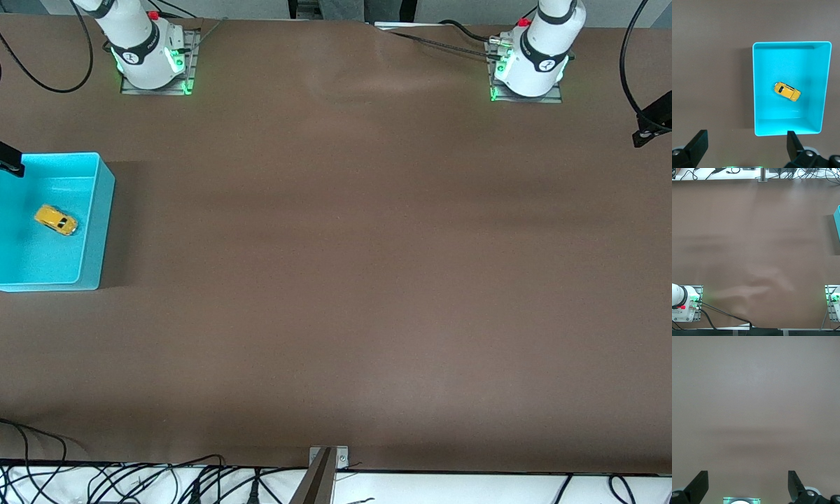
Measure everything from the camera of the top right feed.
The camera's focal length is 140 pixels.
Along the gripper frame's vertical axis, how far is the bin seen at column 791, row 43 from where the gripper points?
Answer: Up by 16 centimeters.
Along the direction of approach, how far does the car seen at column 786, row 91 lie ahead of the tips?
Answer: Approx. 35 centimeters.
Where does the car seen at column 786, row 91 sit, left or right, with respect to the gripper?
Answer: Right.
